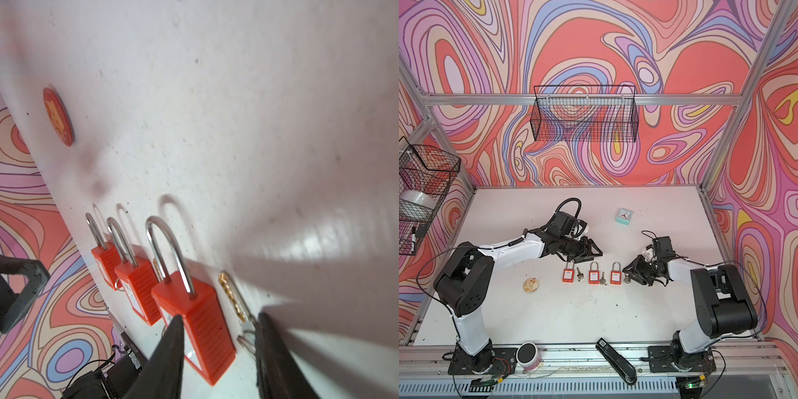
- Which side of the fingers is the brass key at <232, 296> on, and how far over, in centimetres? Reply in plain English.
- Measured left/right from the fingertips, the brass key at <232, 296> sits 0.9 cm right.
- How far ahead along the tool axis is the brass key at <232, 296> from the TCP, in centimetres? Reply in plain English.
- Projected onto the approach axis, the distance from the fingertips to the brass key at <232, 296> comes to 1.2 cm.
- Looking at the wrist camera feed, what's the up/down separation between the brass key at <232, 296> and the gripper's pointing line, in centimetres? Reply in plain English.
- Aligning the fingers with the brass key at <232, 296>, as seen in the wrist camera, takes a vertical move of 0.2 cm up.
